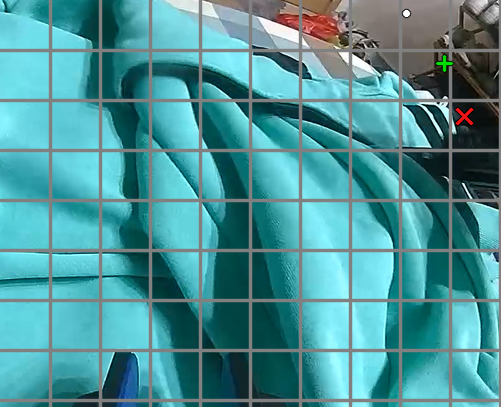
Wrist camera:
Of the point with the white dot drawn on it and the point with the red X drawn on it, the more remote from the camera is the point with the white dot drawn on it.
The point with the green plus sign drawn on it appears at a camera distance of 1.37 metres.
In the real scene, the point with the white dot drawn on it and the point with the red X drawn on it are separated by 0.73 metres, point to point.
